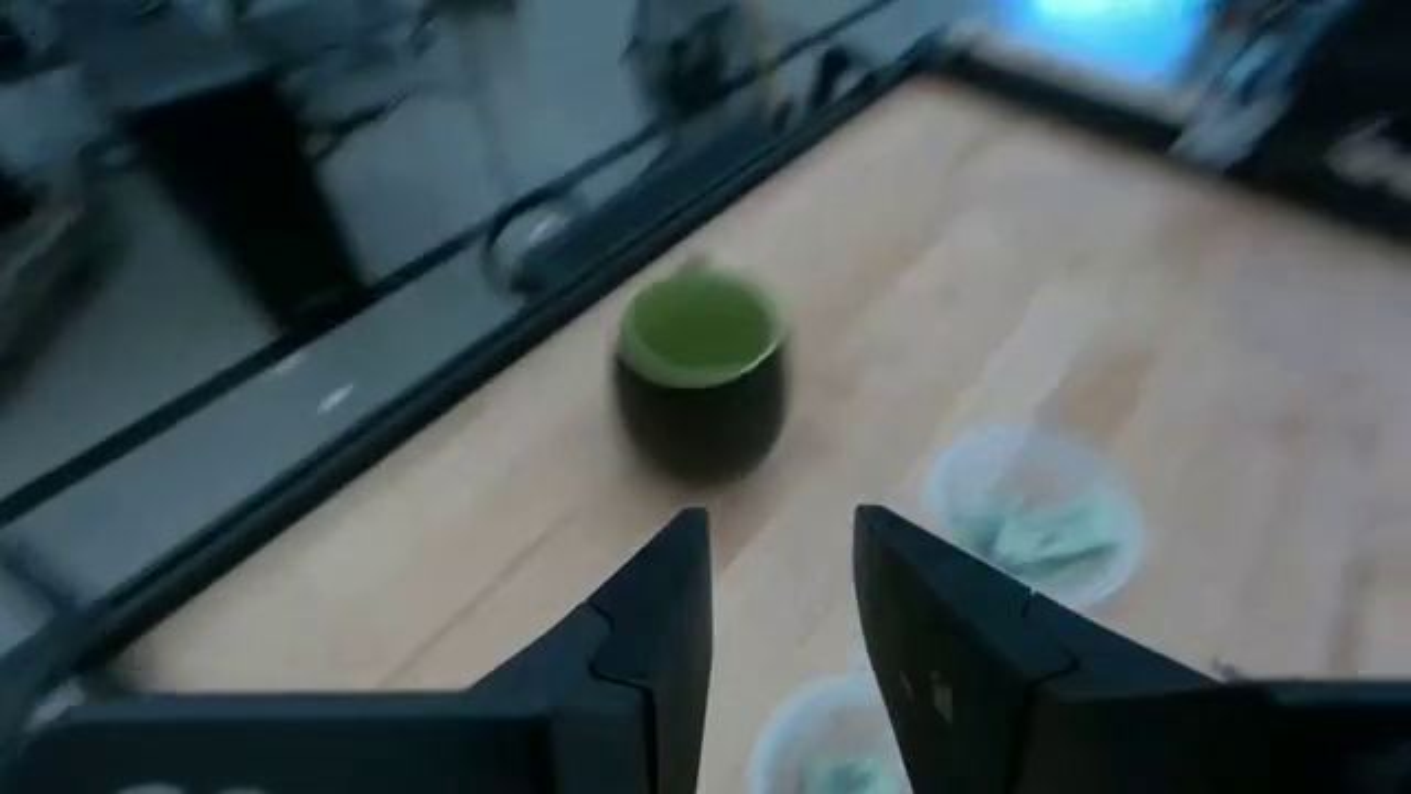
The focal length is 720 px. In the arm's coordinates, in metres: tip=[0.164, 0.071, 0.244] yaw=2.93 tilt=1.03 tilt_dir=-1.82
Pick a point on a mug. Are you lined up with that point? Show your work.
Mug: at (704, 378)
Spot straight below the gripper: below the image
Offset right in the image ≈ -0.005 m
Offset up in the image ≈ 0.175 m
Image right, in the arm's axes = (cos(yaw), sin(yaw)) = (cos(2.93), sin(2.93)) = (-0.978, 0.210)
Image up, in the arm's axes = (-sin(yaw), cos(yaw)) = (-0.210, -0.978)
Move = offset right × image right + offset up × image up = -0.005 × (-0.978, 0.210) + 0.175 × (-0.210, -0.978) = (-0.032, -0.172) m
New position = tip + move = (0.164, 0.071) + (-0.032, -0.172) = (0.132, -0.101) m
Distance to move = √((-0.032)² + (-0.172)²) = 0.175 m
Lined up (within 0.02 m)? 0.175 ≥ 0.02, so no
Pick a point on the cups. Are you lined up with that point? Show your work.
Cups: at (1032, 519)
Spot straight below the gripper: below the image
Offset right in the image ≈ 0.192 m
Offset up in the image ≈ 0.155 m
Image right, in the arm's axes = (cos(yaw), sin(yaw)) = (cos(2.93), sin(2.93)) = (-0.978, 0.210)
Image up, in the arm's axes = (-sin(yaw), cos(yaw)) = (-0.210, -0.978)
Move = offset right × image right + offset up × image up = 0.192 × (-0.978, 0.210) + 0.155 × (-0.210, -0.978) = (-0.220, -0.111) m
New position = tip + move = (0.164, 0.071) + (-0.220, -0.111) = (-0.056, -0.040) m
Distance to move = √((-0.220)² + (-0.111)²) = 0.246 m
Lined up (within 0.02 m)? 0.246 ≥ 0.02, so no
